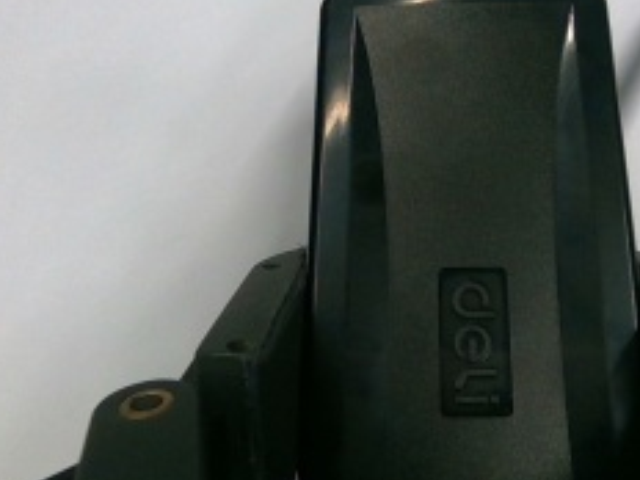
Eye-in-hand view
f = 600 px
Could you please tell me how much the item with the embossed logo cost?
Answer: The photo can't show its price.
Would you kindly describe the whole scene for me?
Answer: A black object with the word "deli" embossed on it fills much of the right side of the photo, in front of a plain, pale surface. Dark gripper parts, one with a brass-coloured ring around a hole, are visible at the lower left.
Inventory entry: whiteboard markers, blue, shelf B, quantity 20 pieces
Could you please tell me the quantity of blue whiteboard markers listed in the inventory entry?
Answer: The entry lists 20 pieces.
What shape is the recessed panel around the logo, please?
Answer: A rectangle with slightly rounded corners.
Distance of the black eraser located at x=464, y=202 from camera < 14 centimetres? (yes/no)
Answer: yes
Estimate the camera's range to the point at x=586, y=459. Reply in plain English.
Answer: The z-distance from the camera to the point at x=586, y=459 is 6.9 centimetres.
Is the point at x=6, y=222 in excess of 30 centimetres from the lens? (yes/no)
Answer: no
